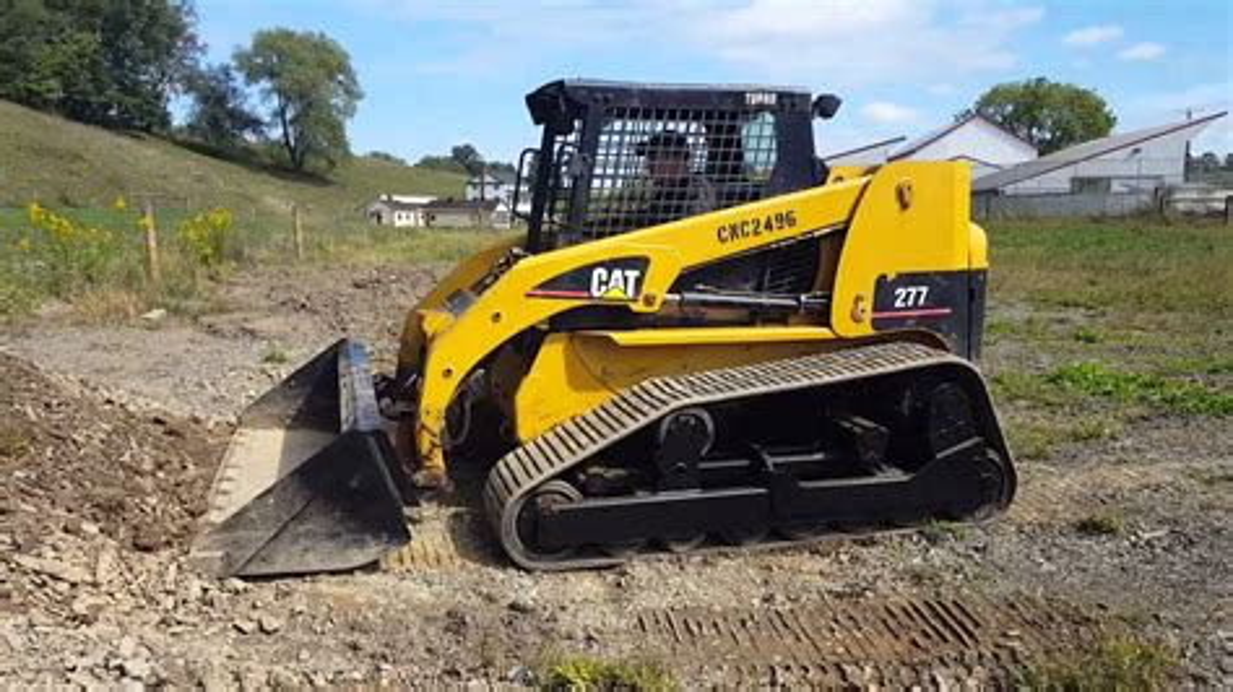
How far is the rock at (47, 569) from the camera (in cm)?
489.1
